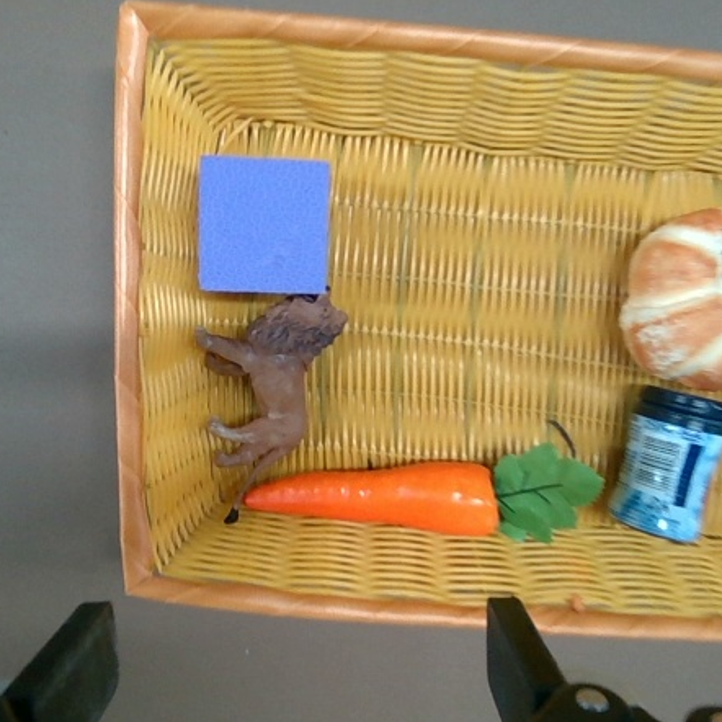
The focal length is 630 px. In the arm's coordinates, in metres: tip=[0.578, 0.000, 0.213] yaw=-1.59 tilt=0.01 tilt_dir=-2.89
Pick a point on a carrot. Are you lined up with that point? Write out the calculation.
Carrot: at (383, 494)
Where the gripper would land: (322, 436)
Gap right in the image: about 0.034 m
Gap up in the image: about -0.027 m
Image right, in the arm's axes = (cos(yaw), sin(yaw)) = (cos(-1.59), sin(-1.59)) = (-0.019, -1.000)
Image up, in the arm's axes = (-sin(yaw), cos(yaw)) = (1.000, -0.019)
Move = gap right * image right + gap up * image up = 0.034 * (-0.019, -1.000) + (-0.027) * (1.000, -0.019) = (-0.028, -0.033) m
Goal = tip + move = (0.578, 0.000) + (-0.028, -0.033) = (0.550, -0.033) m
Length of the move = sqrt((-0.028)^2 + (-0.033)^2) = 0.043 m
Lined up (within 0.02 m)? 0.043 >= 0.02, so no
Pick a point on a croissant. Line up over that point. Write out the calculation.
Croissant: at (695, 303)
Where the gripper would land: (322, 436)
Gap right in the image: about 0.193 m
Gap up in the image: about 0.077 m
Image right, in the arm's axes = (cos(yaw), sin(yaw)) = (cos(-1.59), sin(-1.59)) = (-0.019, -1.000)
Image up, in the arm's axes = (-sin(yaw), cos(yaw)) = (1.000, -0.019)
Move = gap right * image right + gap up * image up = 0.193 * (-0.019, -1.000) + 0.077 * (1.000, -0.019) = (0.073, -0.194) m
Goal = tip + move = (0.578, 0.000) + (0.073, -0.194) = (0.651, -0.194) m
Length of the move = sqrt(0.073^2 + (-0.194)^2) = 0.207 m
Lined up already (within 0.02 m)? 0.207 >= 0.02, so no
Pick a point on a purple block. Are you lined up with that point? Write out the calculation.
Purple block: at (262, 222)
Where the gripper would land: (322, 436)
Gap right in the image: about -0.025 m
Gap up in the image: about 0.116 m
Image right, in the arm's axes = (cos(yaw), sin(yaw)) = (cos(-1.59), sin(-1.59)) = (-0.019, -1.000)
Image up, in the arm's axes = (-sin(yaw), cos(yaw)) = (1.000, -0.019)
Move = gap right * image right + gap up * image up = -0.025 * (-0.019, -1.000) + 0.116 * (1.000, -0.019) = (0.116, 0.023) m
Goal = tip + move = (0.578, 0.000) + (0.116, 0.023) = (0.694, 0.023) m
Length of the move = sqrt(0.116^2 + 0.023^2) = 0.118 m
Lined up (within 0.02 m)? 0.118 >= 0.02, so no
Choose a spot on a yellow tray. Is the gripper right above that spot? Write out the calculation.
Yellow tray: at (138, 309)
Where the gripper would land: (322, 436)
Gap right in the image: about -0.085 m
Gap up in the image: about 0.076 m
Image right, in the arm's axes = (cos(yaw), sin(yaw)) = (cos(-1.59), sin(-1.59)) = (-0.019, -1.000)
Image up, in the arm's axes = (-sin(yaw), cos(yaw)) = (1.000, -0.019)
Move = gap right * image right + gap up * image up = -0.085 * (-0.019, -1.000) + 0.076 * (1.000, -0.019) = (0.078, 0.084) m
Goal = tip + move = (0.578, 0.000) + (0.078, 0.084) = (0.656, 0.084) m
Length of the move = sqrt(0.078^2 + 0.084^2) = 0.115 m
Lined up (within 0.02 m)? 0.115 >= 0.02, so no
